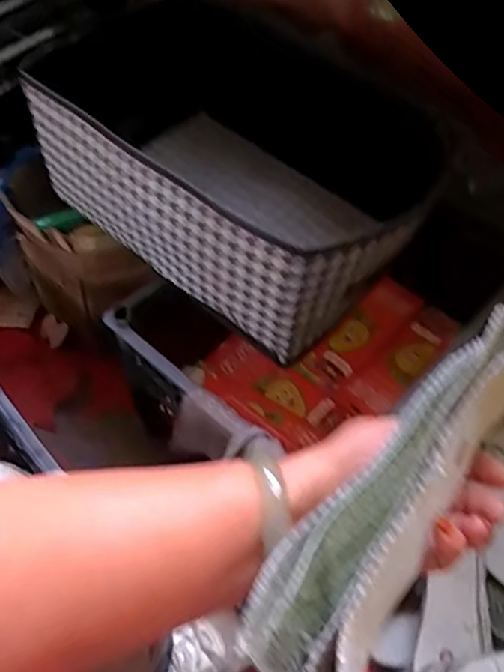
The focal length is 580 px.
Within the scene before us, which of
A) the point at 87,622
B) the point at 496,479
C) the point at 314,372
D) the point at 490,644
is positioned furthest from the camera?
the point at 314,372

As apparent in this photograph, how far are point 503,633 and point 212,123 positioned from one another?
2.523 ft

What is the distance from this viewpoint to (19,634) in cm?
23.2

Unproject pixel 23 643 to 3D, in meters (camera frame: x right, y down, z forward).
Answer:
(-0.092, 0.124, 0.233)

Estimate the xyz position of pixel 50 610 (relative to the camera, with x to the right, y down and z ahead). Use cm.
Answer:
(-8.3, 11.3, 23.7)

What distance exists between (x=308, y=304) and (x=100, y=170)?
27.4cm

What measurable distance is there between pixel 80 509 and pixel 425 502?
16.8 cm

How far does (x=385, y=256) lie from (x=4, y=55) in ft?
1.809

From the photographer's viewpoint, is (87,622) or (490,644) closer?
(87,622)

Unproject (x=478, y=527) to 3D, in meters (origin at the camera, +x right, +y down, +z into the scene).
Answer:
(0.117, 0.099, 0.296)

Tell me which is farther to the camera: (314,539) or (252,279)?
(252,279)

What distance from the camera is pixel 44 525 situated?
0.254 metres

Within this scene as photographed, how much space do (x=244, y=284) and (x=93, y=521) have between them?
358 millimetres

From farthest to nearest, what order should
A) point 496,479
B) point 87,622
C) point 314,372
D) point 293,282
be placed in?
1. point 314,372
2. point 293,282
3. point 496,479
4. point 87,622

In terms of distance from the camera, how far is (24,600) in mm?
235

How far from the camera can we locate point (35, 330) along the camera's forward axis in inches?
39.00

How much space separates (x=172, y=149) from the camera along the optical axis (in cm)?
85.6

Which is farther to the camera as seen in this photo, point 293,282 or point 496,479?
point 293,282

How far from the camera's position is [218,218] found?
544mm

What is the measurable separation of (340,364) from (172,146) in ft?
1.356

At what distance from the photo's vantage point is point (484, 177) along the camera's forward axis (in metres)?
0.812

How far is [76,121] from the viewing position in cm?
61.3

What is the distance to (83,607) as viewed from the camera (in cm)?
24.2
